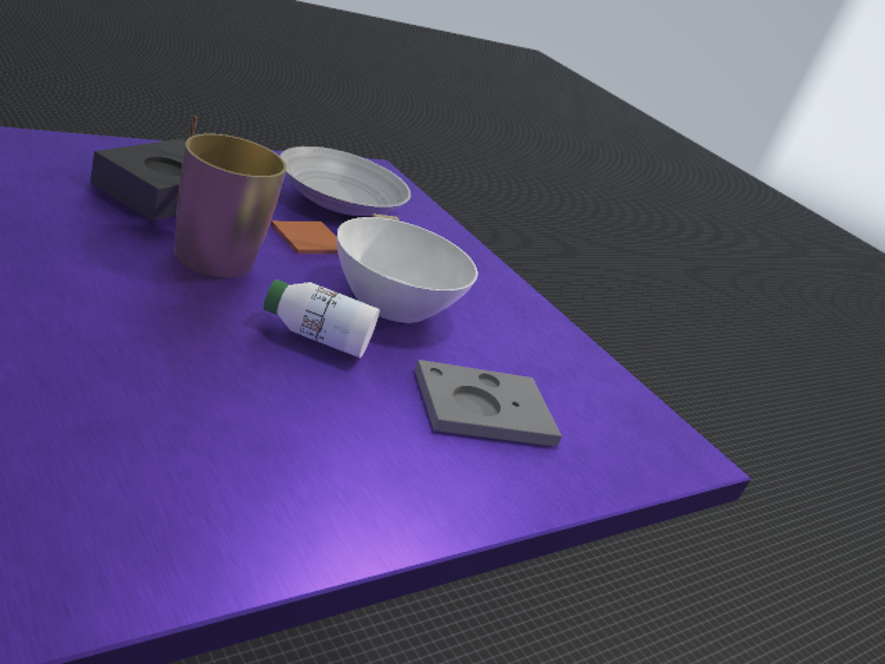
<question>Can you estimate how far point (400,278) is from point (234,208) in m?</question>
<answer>0.213</answer>
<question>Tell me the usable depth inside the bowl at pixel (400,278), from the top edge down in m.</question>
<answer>0.052</answer>
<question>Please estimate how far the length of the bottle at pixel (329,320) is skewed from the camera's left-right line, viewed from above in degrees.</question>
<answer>11</answer>
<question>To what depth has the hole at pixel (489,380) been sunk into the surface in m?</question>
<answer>0.005</answer>
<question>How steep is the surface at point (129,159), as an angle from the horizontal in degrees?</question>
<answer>0</answer>
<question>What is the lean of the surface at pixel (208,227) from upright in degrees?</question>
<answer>5</answer>
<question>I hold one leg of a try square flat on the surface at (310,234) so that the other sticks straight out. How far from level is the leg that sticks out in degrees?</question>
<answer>90</answer>
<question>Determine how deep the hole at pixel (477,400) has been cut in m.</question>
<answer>0.008</answer>
